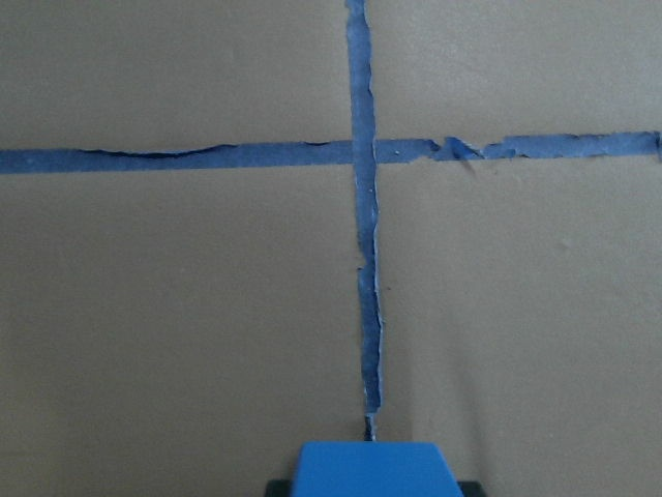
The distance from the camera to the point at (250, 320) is 19.0 centimeters.
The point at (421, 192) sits 19.7 centimeters from the camera.
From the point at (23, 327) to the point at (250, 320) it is 8.9 centimeters.
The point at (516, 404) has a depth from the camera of 19.1 centimeters.
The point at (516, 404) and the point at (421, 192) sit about 9.3 centimeters from each other.
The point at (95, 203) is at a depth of 19.1 centimeters.
